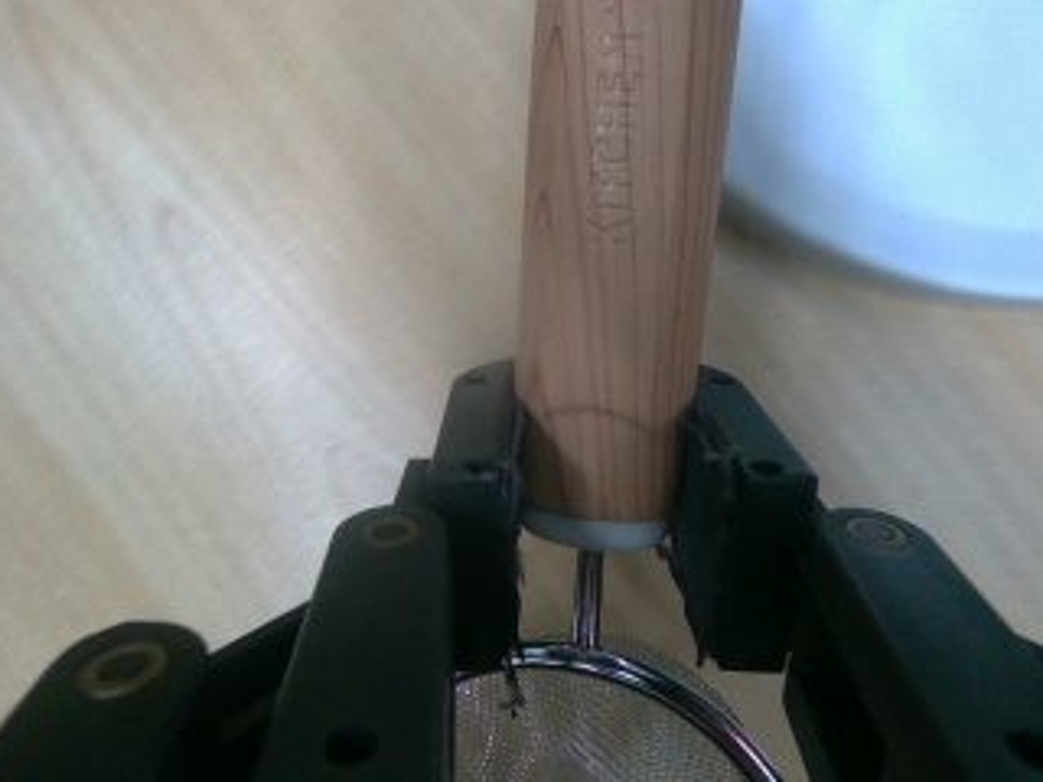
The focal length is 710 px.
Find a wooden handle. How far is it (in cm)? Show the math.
Position in the image: (630, 197)
Edge pixels: (523, 251), (709, 265)
Span in the image = sqrt((709 - 523)^2 + (265 - 251)^2) = 187 px
True span ≈ 2.3 cm
Distance = focal length * true span / span in the image = 710 * 2.3 / 187 = 8.7 cm
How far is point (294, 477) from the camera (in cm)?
15.0
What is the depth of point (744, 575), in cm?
7.7
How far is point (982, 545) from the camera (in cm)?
14.9
